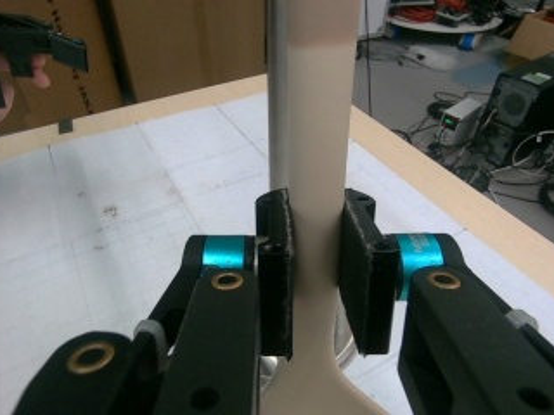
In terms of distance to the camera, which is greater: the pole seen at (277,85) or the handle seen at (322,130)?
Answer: The pole.
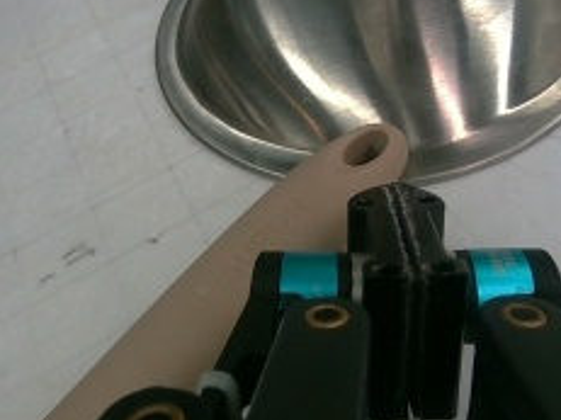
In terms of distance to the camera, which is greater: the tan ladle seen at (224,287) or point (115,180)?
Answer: Point (115,180).
